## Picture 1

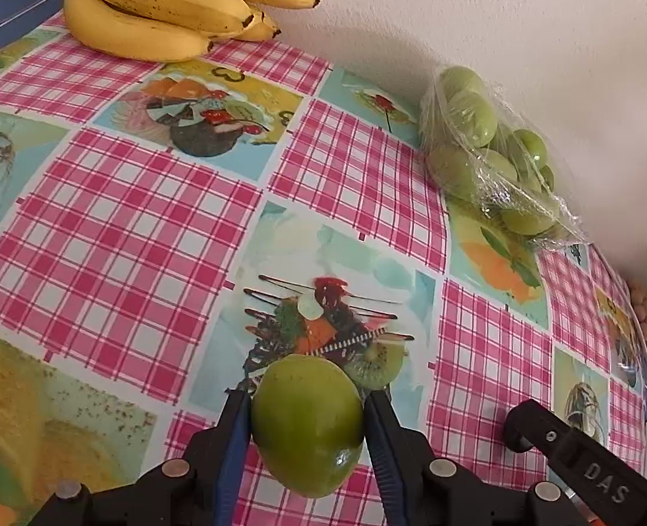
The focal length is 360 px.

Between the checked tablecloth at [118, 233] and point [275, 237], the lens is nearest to the checked tablecloth at [118, 233].
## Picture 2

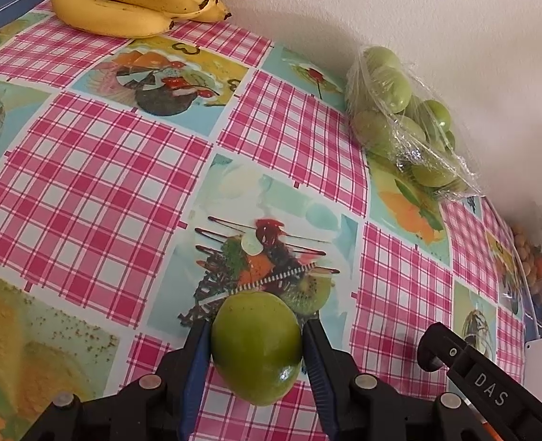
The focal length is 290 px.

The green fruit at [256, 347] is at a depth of 0.098 metres.
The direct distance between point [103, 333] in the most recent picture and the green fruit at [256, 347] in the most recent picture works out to 0.076 metres.
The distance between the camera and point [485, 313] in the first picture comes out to 0.229 metres.
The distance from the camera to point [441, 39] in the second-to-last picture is 0.286 metres.
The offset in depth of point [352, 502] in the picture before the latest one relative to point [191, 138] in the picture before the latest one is -0.063 metres.
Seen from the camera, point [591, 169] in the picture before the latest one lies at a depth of 0.332 metres.
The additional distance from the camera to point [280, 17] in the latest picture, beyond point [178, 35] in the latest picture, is 0.038 metres.
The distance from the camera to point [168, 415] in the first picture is 0.128 metres.
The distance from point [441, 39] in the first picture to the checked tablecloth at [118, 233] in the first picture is 0.320 metres.
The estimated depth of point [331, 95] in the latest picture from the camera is 0.293 metres.
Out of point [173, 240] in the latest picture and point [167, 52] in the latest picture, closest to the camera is point [173, 240] in the latest picture.
